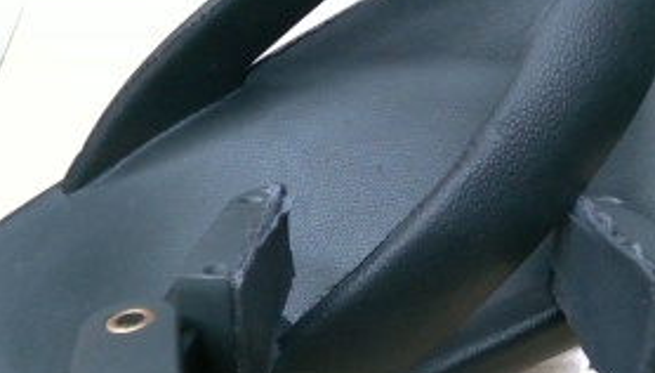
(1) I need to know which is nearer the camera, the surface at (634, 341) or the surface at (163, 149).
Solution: The surface at (634, 341).
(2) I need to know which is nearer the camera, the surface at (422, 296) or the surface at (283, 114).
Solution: The surface at (422, 296).
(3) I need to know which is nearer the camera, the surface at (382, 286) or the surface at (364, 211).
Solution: The surface at (382, 286).
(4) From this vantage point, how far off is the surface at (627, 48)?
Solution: Roughly 0.080 m.
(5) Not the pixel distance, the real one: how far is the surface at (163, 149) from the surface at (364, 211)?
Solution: Roughly 0.073 m.
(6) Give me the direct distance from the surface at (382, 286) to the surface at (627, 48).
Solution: Roughly 0.057 m.
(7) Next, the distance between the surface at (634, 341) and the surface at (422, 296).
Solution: Roughly 0.032 m.
